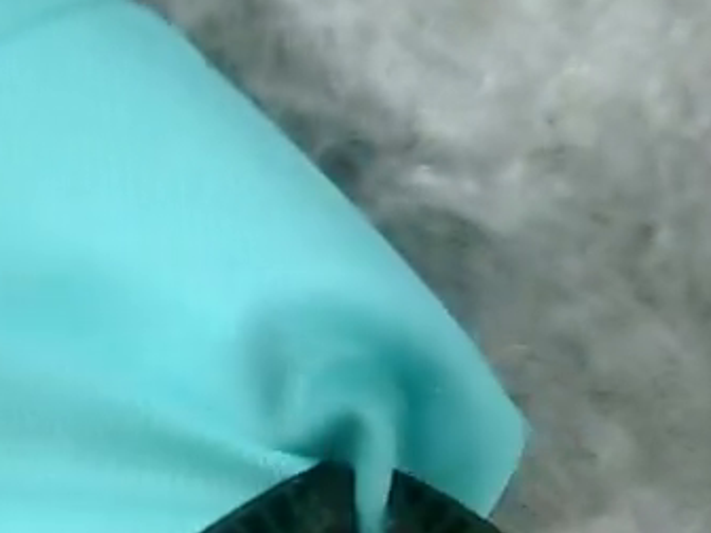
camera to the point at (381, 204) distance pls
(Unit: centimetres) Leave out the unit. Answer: 12.6
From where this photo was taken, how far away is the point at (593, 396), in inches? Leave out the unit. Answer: 5.2
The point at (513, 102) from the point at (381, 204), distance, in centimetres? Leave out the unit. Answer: 2.1
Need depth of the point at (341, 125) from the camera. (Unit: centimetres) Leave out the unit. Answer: 12.3
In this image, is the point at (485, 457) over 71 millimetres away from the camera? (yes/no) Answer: yes
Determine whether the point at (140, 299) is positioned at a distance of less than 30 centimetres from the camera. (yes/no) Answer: yes
